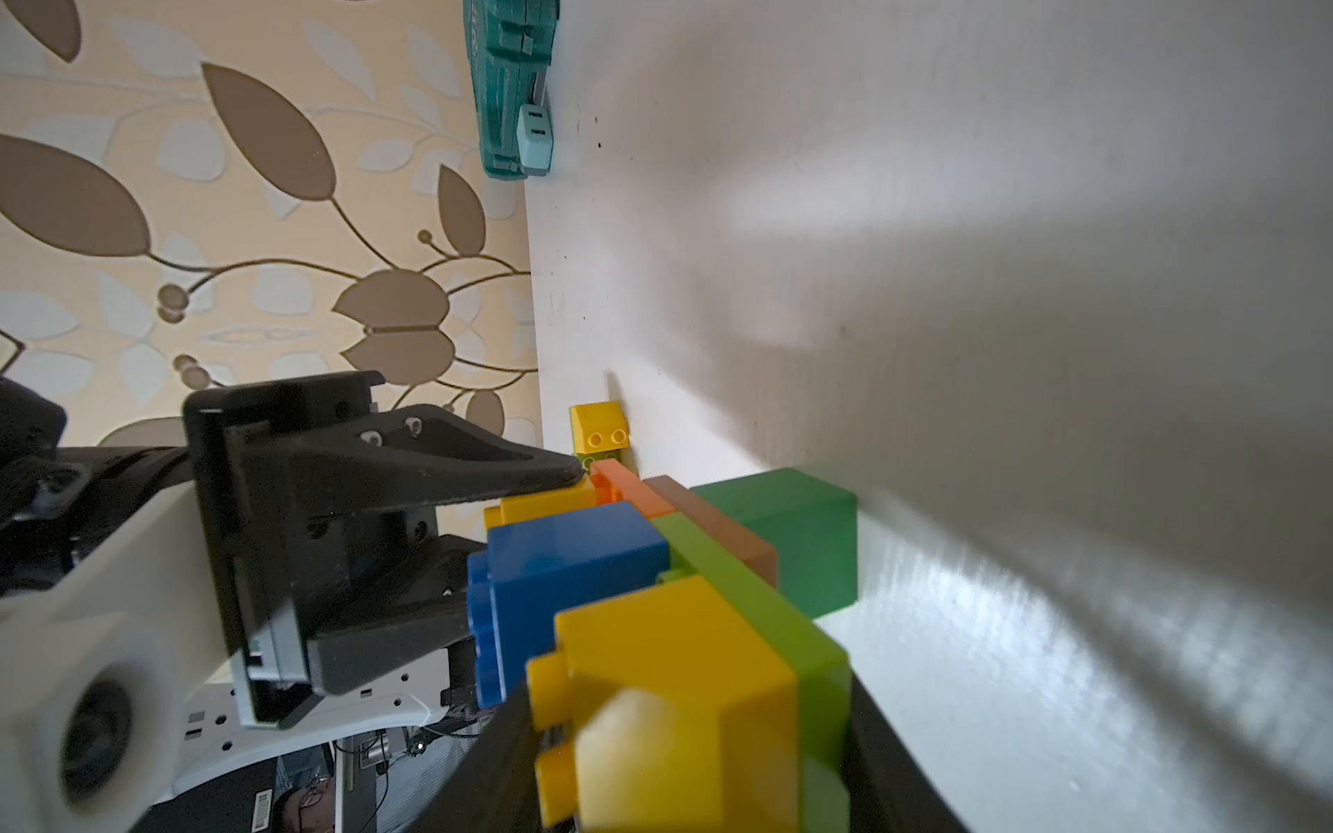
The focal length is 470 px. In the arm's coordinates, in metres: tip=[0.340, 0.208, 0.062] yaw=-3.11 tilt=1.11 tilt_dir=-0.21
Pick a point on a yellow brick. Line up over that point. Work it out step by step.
Yellow brick: at (670, 677)
Spot straight below the gripper: (889, 590)
Gap right in the image ≈ 0.021 m (as if seen from straight overhead; perspective puts the point's pixel left of the landing spot)
Gap up in the image ≈ 0.021 m (as if seen from straight overhead; perspective puts the point's pixel below the landing spot)
Image right, in the arm's axes = (cos(yaw), sin(yaw)) = (cos(-3.11), sin(-3.11)) = (-1.000, -0.032)
Image up, in the arm's axes = (-sin(yaw), cos(yaw)) = (0.032, -1.000)
Move = gap right × image right + gap up × image up = 0.021 × (-1.000, -0.032) + 0.021 × (0.032, -1.000) = (-0.020, -0.022) m
New position = tip + move = (0.340, 0.208) + (-0.020, -0.022) = (0.320, 0.186) m
Distance to move = √((-0.020)² + (-0.022)²) = 0.030 m
Already lined up (within 0.02 m)? 0.030 ≥ 0.02, so no
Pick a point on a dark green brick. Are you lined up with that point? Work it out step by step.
Dark green brick: at (793, 533)
Spot straight below the gripper: (889, 590)
Gap right in the image ≈ -0.017 m
Gap up in the image ≈ 0.012 m
Image right, in the arm's axes = (cos(yaw), sin(yaw)) = (cos(-3.11), sin(-3.11)) = (-1.000, -0.032)
Image up, in the arm's axes = (-sin(yaw), cos(yaw)) = (0.032, -1.000)
Move = gap right × image right + gap up × image up = -0.017 × (-1.000, -0.032) + 0.012 × (0.032, -1.000) = (0.017, -0.011) m
New position = tip + move = (0.340, 0.208) + (0.017, -0.011) = (0.357, 0.197) m
Distance to move = √(0.017² + (-0.011)²) = 0.02025 m
Lined up (within 0.02 m)? 0.02025 ≥ 0.02, so no
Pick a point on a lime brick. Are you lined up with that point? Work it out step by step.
Lime brick: at (757, 598)
Spot straight below the gripper: (889, 590)
Gap right in the image ≈ 0.014 m (as if seen from straight overhead; perspective puts the point's pixel left of the landing spot)
Gap up in the image ≈ 0.023 m
Image right, in the arm's axes = (cos(yaw), sin(yaw)) = (cos(-3.11), sin(-3.11)) = (-1.000, -0.032)
Image up, in the arm's axes = (-sin(yaw), cos(yaw)) = (0.032, -1.000)
Move = gap right × image right + gap up × image up = 0.014 × (-1.000, -0.032) + 0.023 × (0.032, -1.000) = (-0.013, -0.023) m
New position = tip + move = (0.340, 0.208) + (-0.013, -0.023) = (0.327, 0.185) m
Distance to move = √((-0.013)² + (-0.023)²) = 0.026 m
Lined up (within 0.02 m)? 0.026 ≥ 0.02, so no
